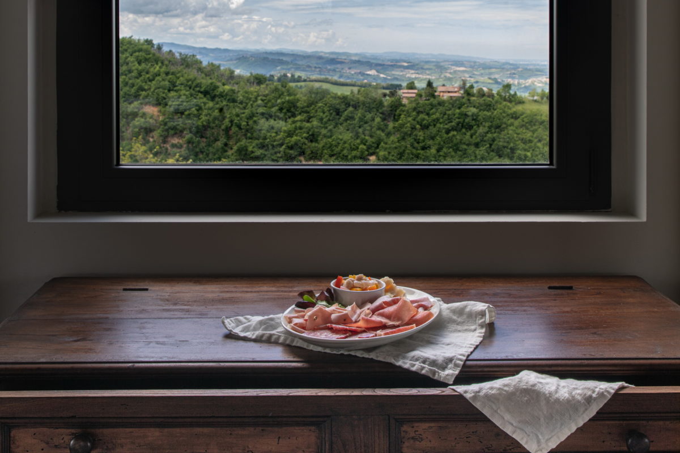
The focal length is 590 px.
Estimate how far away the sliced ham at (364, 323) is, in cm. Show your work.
Opposite edges: (347, 324), (384, 324)
True size ≈ 5.8 cm
Size in pixels = 384 - 347 = 37 px
Depth = focal length · true size / size in pixels = 590 · 5.8 / 37 = 92.5 cm
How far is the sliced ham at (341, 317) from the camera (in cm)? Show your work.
Opposite edges: (330, 322), (352, 319)
True size ≈ 3.7 cm
Size in pixels = √((352 - 330)² + (322 - 319)²) = 22 px
Depth = focal length · true size / size in pixels = 590 · 3.7 / 22 = 99.2 cm
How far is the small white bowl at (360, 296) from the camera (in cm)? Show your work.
Opposite edges: (332, 292), (384, 293)
True size ≈ 9.0 cm
Size in pixels = √((384 - 332)² + (293 - 292)²) = 52 px
Depth = focal length · true size / size in pixels = 590 · 9.0 / 52 = 102.1 cm
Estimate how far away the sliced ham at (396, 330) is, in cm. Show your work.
Opposite edges: (376, 334), (417, 326)
True size ≈ 6.4 cm
Size in pixels = √((417 - 376)² + (334 - 326)²) = 42 px
Depth = focal length · true size / size in pixels = 590 · 6.4 / 42 = 89.9 cm
